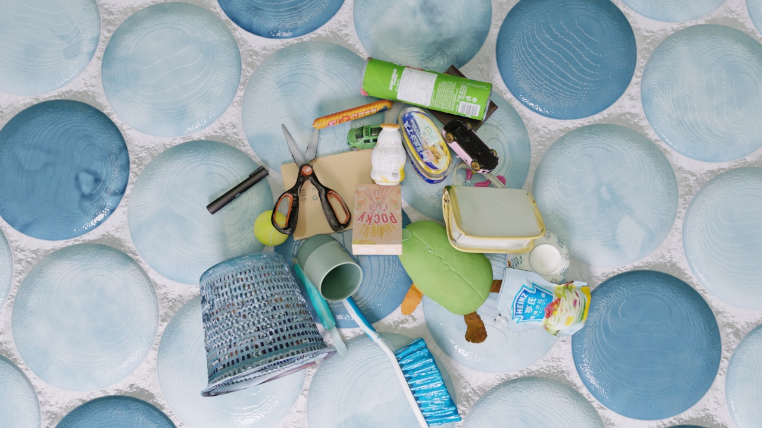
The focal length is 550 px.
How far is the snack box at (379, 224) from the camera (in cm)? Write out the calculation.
Opposite edges: (376, 184), (376, 255)
Actual size ≈ 12.4 cm
Apparent size = 255 - 184 = 71 px
Depth = focal length * actual size / apparent size = 550 * 12.4 / 71 = 96.1 cm
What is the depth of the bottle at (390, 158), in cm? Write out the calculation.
Opposite edges: (389, 123), (387, 185)
Actual size ≈ 11.2 cm
Apparent size = sqrt((389 - 387)^2 + (185 - 123)^2) = 62 px
Depth = focal length * actual size / apparent size = 550 * 11.2 / 62 = 99.4 cm
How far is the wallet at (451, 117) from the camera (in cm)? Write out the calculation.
Opposite edges: (444, 72), (490, 115)
Actual size ≈ 12.0 cm
Apparent size = sqrt((490 - 444)^2 + (115 - 72)^2) = 63 px
Depth = focal length * actual size / apparent size = 550 * 12.0 / 63 = 104.8 cm
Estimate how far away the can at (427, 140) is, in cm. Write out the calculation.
Opposite edges: (409, 106), (440, 182)
Actual size ≈ 15.1 cm
Apparent size = sqrt((440 - 409)^2 + (182 - 106)^2) = 82 px
Depth = focal length * actual size / apparent size = 550 * 15.1 / 82 = 101.3 cm
